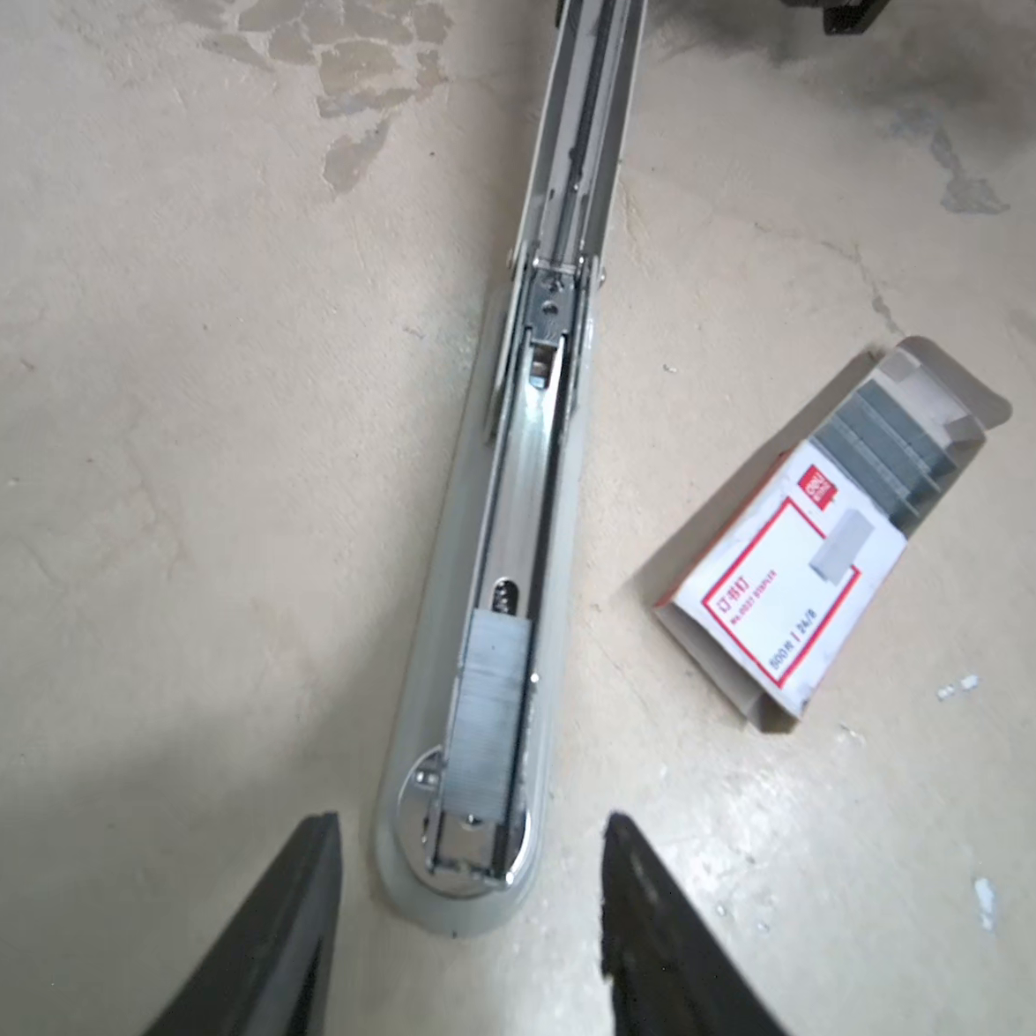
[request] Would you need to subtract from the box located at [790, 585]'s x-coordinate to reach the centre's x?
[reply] Yes.
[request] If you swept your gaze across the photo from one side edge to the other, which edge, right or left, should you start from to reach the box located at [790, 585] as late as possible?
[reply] Left.
